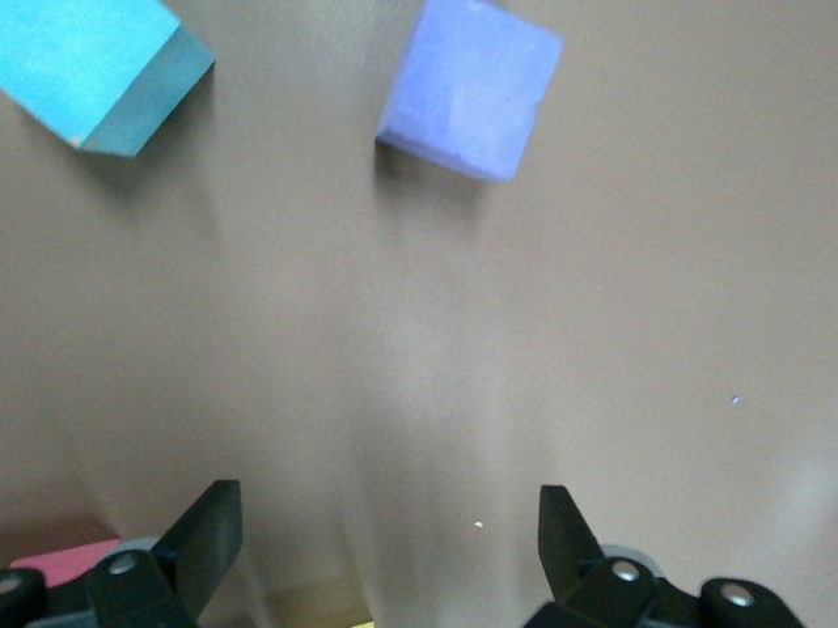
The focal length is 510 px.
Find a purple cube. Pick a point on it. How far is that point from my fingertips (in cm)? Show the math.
Where the fingertips would meet: at (391, 511), depth ≈ 16.4 cm
Purple cube: at (475, 66), depth ≈ 20.5 cm
Forward = object depth - fingertip depth = 20.5 - 16.4 = 4.1 cm
Right of the fingertips ≈ 3.2 cm
Down from the fingertips ≈ -16.5 cm
Distance = sqrt(forward^2 + right^2 + down^2) = sqrt(4.1^2 + 3.2^2 + (-16.5)^2) = 17.3 cm
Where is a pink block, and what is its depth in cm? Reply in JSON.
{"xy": [62, 565], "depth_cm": 28.5}
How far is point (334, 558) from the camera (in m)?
0.325
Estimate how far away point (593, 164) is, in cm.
28.4
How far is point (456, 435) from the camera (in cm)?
31.5
